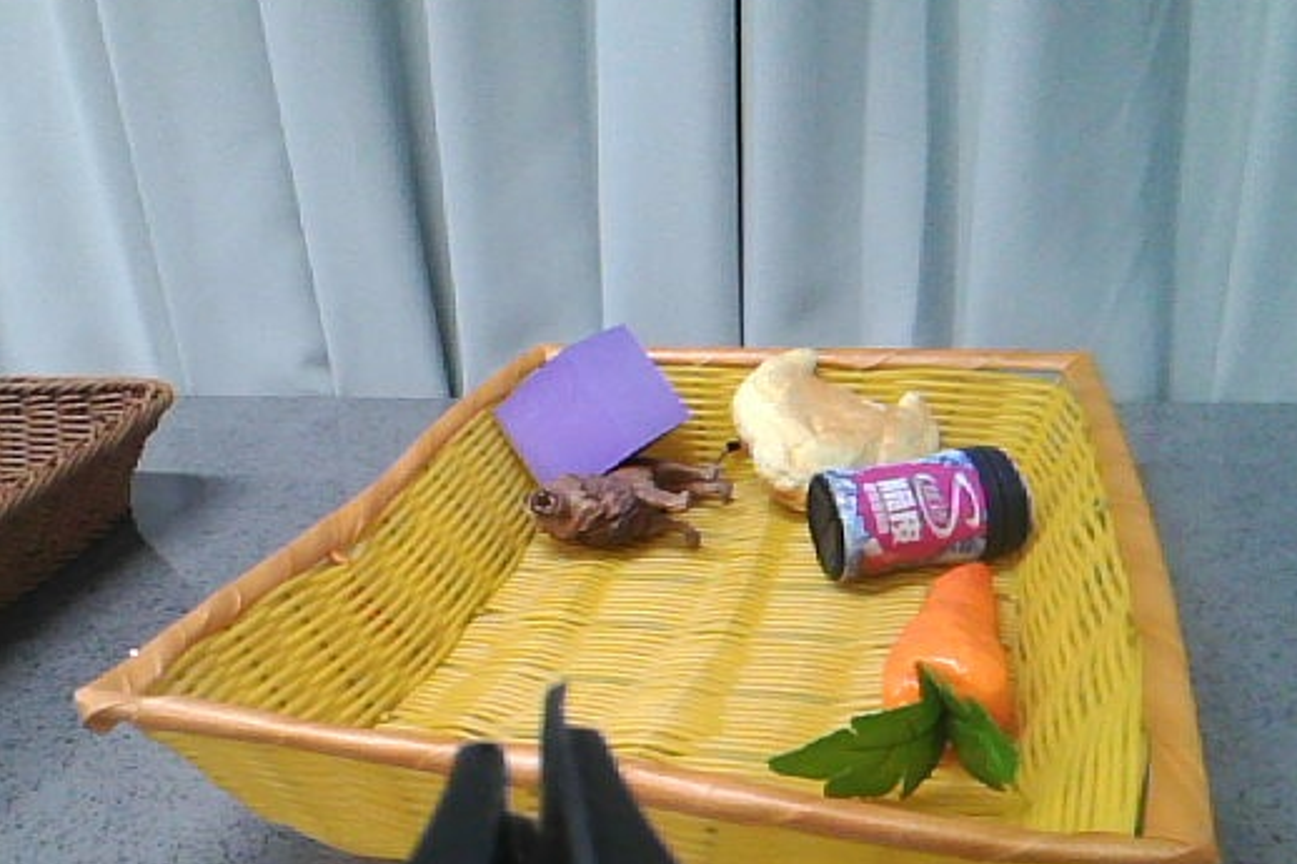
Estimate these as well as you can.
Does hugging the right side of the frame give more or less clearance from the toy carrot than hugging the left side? less
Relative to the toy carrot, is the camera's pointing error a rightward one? no
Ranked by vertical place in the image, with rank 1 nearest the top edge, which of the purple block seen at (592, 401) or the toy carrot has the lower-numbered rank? the purple block
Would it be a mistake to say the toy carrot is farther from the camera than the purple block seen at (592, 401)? yes
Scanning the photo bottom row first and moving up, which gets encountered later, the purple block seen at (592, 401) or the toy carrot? the purple block
